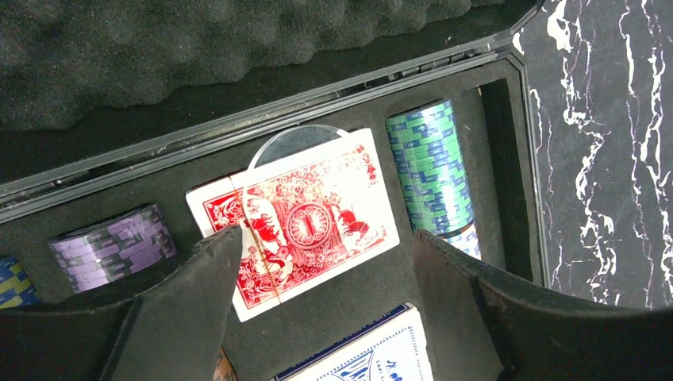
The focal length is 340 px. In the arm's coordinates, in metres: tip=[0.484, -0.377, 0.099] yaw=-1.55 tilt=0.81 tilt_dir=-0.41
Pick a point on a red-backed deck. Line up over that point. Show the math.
Red-backed deck: at (298, 218)
Going straight down, the gripper lands at: (312, 227)
Error right in the image ≈ -0.007 m
Error up in the image ≈ 0.004 m
Image right, in the arm's axes = (cos(yaw), sin(yaw)) = (cos(-1.55), sin(-1.55)) = (0.021, -1.000)
Image up, in the arm's axes = (-sin(yaw), cos(yaw)) = (1.000, 0.021)
Move = error right × image right + error up × image up = -0.007 × (0.021, -1.000) + 0.004 × (1.000, 0.021) = (0.004, 0.007) m
Target = tip + move = (0.484, -0.377) + (0.004, 0.007) = (0.488, -0.370) m
Length of the move = √(0.004² + 0.007²) = 0.008 m
Lined up before moving (within 0.02 m)? 0.008 < 0.02, so yes
